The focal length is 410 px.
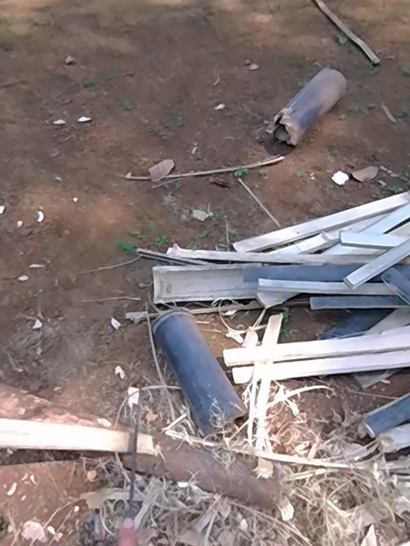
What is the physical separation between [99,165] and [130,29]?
0.866 m

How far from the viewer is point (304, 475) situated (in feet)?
2.262

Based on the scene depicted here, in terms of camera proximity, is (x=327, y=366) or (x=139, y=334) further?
(x=139, y=334)

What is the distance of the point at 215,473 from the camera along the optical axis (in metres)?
0.650

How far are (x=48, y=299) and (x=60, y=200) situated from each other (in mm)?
330

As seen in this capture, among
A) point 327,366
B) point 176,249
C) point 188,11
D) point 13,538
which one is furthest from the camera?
point 188,11

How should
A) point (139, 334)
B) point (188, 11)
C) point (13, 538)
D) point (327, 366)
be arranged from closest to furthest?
1. point (13, 538)
2. point (327, 366)
3. point (139, 334)
4. point (188, 11)

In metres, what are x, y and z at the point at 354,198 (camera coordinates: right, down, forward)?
(0.412, -0.206, 1.122)

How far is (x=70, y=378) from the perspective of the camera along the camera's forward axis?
2.600ft

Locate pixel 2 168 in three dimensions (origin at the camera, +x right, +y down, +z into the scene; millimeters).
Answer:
(-587, -303, 1178)

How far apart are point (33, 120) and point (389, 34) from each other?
1414 millimetres

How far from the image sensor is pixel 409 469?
0.670 m

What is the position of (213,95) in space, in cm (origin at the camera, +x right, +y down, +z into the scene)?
(2.9, -60.6, 139.0)

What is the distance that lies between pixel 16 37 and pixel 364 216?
4.964 feet

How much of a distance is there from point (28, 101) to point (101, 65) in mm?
324

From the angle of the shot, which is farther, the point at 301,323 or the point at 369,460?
the point at 301,323

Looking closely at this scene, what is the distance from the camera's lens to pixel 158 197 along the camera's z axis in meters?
1.111

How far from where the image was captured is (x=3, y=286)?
93.3 centimetres

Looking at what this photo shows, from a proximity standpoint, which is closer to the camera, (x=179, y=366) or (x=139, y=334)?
(x=179, y=366)

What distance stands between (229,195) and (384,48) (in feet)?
3.256

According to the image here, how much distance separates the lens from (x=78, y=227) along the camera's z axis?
1.051m

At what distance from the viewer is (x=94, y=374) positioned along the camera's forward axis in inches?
31.46

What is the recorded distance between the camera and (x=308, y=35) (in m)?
1.620
